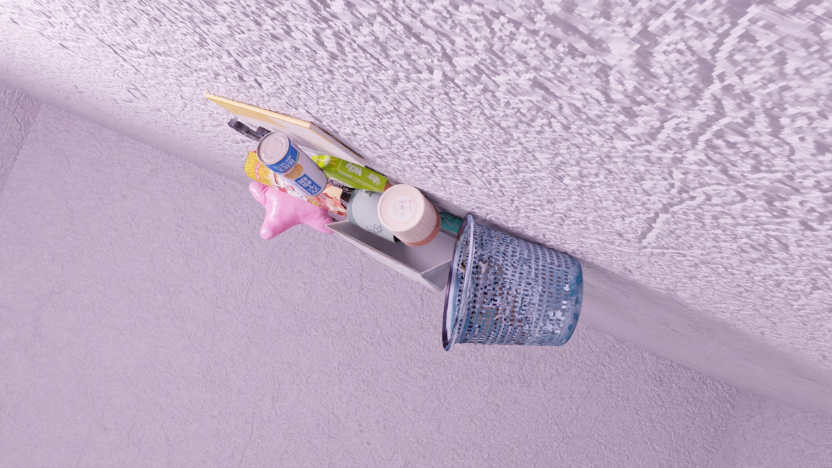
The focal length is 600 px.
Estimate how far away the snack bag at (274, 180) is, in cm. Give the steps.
Edge pixels: (244, 161), (345, 206)
Actual size ≈ 21.0 cm
Apparent size = √((345 − 244)² + (206 − 161)²) = 111 px
Depth = focal length × actual size ÷ apparent size = 600 × 21.0 ÷ 111 = 113.5 cm
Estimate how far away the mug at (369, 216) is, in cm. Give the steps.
Edge pixels: (347, 217), (399, 240)
Actual size ≈ 10.3 cm
Apparent size = √((399 − 347)² + (240 − 217)²) = 57 px
Depth = focal length × actual size ÷ apparent size = 600 × 10.3 ÷ 57 = 108.4 cm
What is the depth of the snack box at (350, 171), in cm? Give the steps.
Edge pixels: (311, 158), (387, 182)
Actual size ≈ 13.3 cm
Apparent size = √((387 − 311)² + (182 − 158)²) = 80 px
Depth = focal length × actual size ÷ apparent size = 600 × 13.3 ÷ 80 = 99.8 cm
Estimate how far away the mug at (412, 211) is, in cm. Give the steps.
Edge pixels: (383, 191), (432, 240)
Actual size ≈ 11.3 cm
Apparent size = √((432 − 383)² + (240 − 191)²) = 69 px
Depth = focal length × actual size ÷ apparent size = 600 × 11.3 ÷ 69 = 98.3 cm
